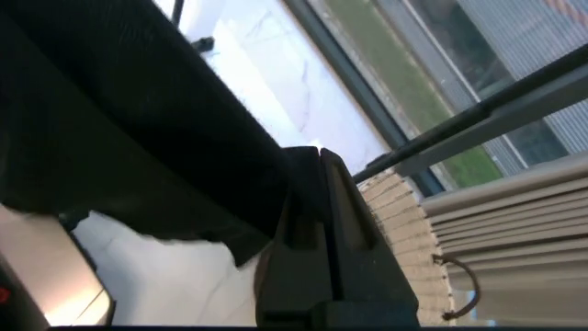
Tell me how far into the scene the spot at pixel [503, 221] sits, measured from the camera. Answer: 44.9 in
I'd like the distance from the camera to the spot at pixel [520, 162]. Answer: 48.8 in
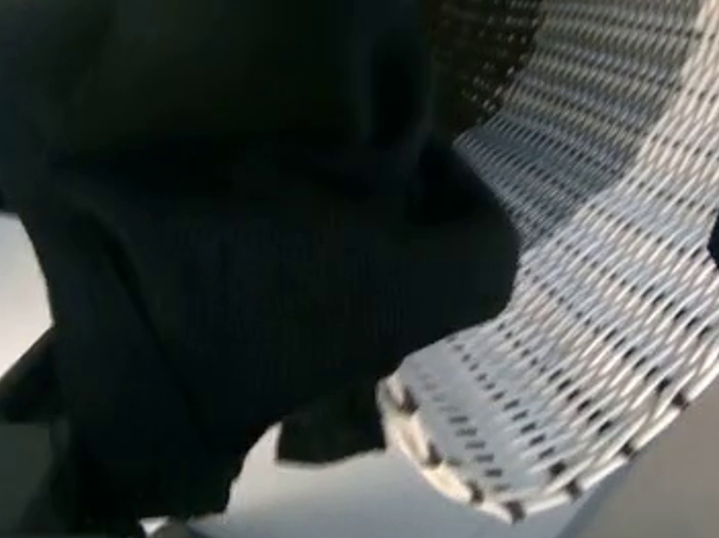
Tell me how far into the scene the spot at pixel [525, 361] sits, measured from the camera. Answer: 15.4 in
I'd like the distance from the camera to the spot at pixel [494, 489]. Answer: 11.6 in
